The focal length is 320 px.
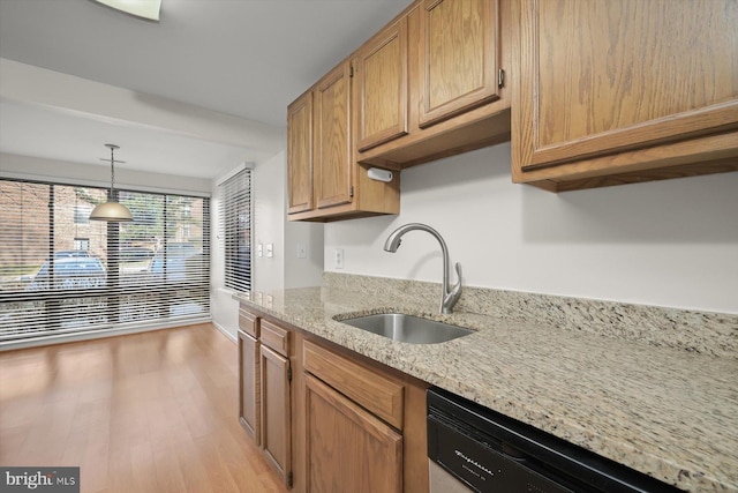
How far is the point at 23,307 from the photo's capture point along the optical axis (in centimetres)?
384

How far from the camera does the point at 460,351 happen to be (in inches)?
33.6

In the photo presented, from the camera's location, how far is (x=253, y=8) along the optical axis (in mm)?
1473

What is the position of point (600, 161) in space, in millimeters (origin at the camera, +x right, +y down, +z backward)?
(567, -209, -783)

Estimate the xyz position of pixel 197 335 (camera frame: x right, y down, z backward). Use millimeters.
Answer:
(-2359, 1223, -4402)

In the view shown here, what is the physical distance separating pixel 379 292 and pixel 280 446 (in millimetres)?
898

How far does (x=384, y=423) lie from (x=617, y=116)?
38.5 inches

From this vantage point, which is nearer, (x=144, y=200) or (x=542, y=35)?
(x=542, y=35)

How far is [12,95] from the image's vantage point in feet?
6.17

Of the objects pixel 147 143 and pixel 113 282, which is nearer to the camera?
pixel 147 143

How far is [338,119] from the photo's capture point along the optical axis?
167 cm

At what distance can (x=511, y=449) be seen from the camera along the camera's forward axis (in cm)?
59

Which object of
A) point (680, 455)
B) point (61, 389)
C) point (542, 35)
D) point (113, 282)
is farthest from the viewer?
point (113, 282)

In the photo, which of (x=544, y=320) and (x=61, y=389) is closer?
(x=544, y=320)

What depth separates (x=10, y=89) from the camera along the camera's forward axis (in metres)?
1.87

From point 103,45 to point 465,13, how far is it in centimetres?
189

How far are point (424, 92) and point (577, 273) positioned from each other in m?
0.85

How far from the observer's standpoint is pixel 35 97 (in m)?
1.94

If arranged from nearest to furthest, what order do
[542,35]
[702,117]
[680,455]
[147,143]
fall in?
1. [680,455]
2. [702,117]
3. [542,35]
4. [147,143]

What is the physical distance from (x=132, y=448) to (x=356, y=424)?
1786 millimetres

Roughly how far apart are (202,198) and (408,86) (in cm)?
471

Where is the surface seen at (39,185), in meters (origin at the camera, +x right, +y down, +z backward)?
(-4.03, -0.75, -3.91)

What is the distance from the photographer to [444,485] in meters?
0.72
